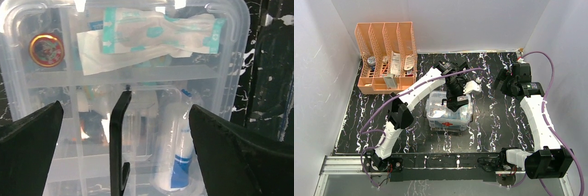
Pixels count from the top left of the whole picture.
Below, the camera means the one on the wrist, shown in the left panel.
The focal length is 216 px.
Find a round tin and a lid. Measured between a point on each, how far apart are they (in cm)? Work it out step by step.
Round tin: at (46, 50), depth ≈ 15.0 cm
Lid: at (213, 19), depth ≈ 15.1 cm
Difference across the image ≈ 12.0 cm
Depth difference = 15.1 − 15.0 = 0.1 cm
Distance = √(difference across the image² + depth difference²) = √(12.0² + 0.1²) = 12.0 cm
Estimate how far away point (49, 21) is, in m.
0.14
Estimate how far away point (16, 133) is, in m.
0.09
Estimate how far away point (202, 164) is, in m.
0.12
